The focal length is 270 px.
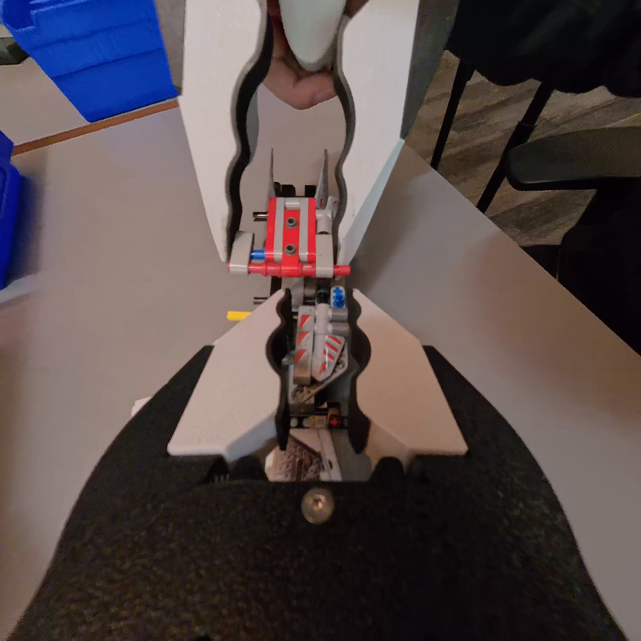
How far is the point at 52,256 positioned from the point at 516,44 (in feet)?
1.414

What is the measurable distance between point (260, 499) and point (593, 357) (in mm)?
237

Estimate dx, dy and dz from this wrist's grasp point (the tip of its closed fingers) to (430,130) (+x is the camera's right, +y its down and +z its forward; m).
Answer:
(0.633, -1.081, 1.395)

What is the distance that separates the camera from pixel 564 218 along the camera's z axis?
3.994 ft

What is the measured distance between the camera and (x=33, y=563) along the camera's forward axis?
0.500ft

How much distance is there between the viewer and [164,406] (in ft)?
0.239

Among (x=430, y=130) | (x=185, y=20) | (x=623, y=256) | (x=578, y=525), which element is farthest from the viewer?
(x=430, y=130)

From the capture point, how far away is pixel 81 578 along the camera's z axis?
44 mm

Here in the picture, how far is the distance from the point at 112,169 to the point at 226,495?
412 millimetres

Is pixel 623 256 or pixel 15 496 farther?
pixel 623 256

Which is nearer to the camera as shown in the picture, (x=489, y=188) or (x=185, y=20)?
(x=185, y=20)

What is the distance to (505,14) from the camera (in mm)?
177

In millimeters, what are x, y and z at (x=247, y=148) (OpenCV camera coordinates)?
(-32, -75, 117)

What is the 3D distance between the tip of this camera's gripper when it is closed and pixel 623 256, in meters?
0.258

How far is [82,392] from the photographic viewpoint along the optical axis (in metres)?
0.197

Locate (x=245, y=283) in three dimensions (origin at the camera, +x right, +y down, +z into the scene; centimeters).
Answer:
(-6.4, -3.2, 23.2)

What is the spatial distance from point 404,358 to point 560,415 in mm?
152

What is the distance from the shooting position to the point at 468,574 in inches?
1.65

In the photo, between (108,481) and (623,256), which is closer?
(108,481)

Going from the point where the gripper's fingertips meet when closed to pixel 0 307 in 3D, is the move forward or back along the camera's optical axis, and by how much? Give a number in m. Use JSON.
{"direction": "forward", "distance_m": 0.085}

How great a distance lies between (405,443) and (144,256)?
0.919ft

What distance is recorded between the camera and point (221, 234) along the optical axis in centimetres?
12.2

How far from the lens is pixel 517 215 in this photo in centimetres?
124.1

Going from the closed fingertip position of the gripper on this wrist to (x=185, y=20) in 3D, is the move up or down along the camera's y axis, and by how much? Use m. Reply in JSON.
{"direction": "up", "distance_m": 0.087}

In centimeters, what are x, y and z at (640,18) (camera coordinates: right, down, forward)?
(22.3, -21.1, 18.8)

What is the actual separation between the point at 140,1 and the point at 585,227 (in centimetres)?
55.7

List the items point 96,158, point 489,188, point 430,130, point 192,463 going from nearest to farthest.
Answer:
point 192,463 < point 96,158 < point 489,188 < point 430,130
